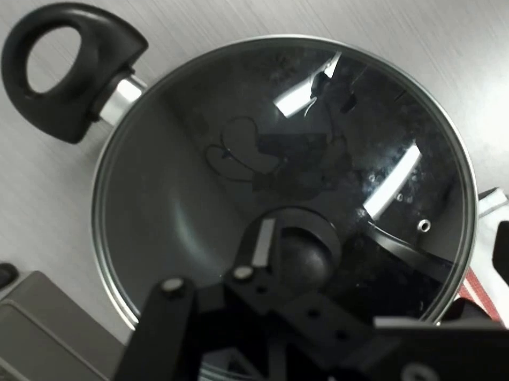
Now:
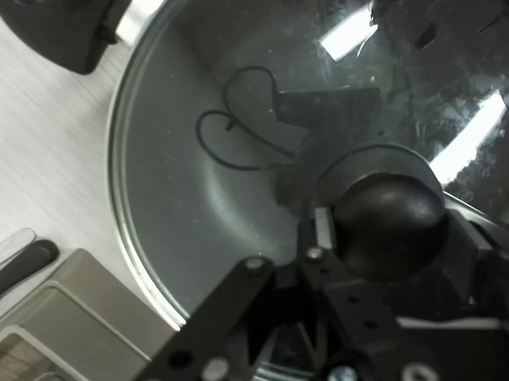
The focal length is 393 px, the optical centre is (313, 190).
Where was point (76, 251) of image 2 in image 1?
[33, 274]
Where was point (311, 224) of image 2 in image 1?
moved
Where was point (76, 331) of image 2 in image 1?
[27, 343]
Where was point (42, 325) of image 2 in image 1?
out of view
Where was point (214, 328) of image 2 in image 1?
on the gripper
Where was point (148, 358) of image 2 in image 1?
[92, 367]
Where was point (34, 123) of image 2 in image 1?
out of view
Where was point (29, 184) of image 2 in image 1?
out of view
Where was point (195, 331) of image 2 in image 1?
on the gripper
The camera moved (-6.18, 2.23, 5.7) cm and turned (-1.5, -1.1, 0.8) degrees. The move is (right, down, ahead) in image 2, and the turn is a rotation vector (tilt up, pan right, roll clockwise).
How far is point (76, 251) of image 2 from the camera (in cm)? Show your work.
In image 1: (33, 274)
Lens distortion: small
Corrected for the turn = (33, 274) rotated by (1.5, 1.1, -0.8) degrees = (47, 266)
Parallax in x = 47 - 76 = -29 px
Pixels from centre = 47 - 313 = -266 px
Depth = (focal length * move right - pixels from centre * move ahead) / parallax = (393 * (-6.18) - (-266) * 5.7) / (-29) = (-2428.74 - (-1516.2)) / (-29) = -912.54 / (-29) = 31.5 cm
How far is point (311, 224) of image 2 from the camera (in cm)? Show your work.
In image 1: it moved, so can't triangulate
Depth by eye: about 15.4 cm
